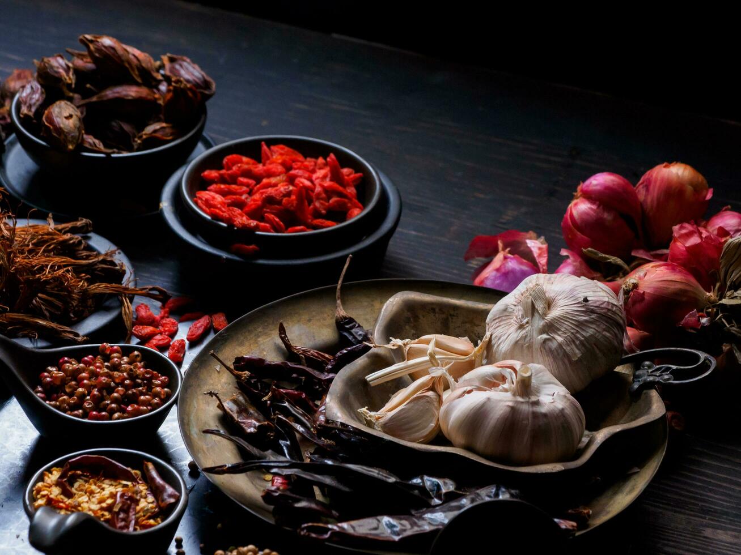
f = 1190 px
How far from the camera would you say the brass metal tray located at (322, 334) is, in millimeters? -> The camera is 519 millimeters from the brass metal tray located at (322, 334).
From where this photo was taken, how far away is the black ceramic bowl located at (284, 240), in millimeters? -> The black ceramic bowl located at (284, 240) sits about 550 millimeters away.
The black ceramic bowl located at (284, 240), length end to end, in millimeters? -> Somewhere around 94 millimeters.
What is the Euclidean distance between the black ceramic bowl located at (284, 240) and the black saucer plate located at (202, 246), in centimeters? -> approx 3.9 centimeters
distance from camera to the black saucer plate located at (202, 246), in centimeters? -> 55.6 centimeters.
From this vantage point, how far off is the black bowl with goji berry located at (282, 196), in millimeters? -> That's 578 millimeters.
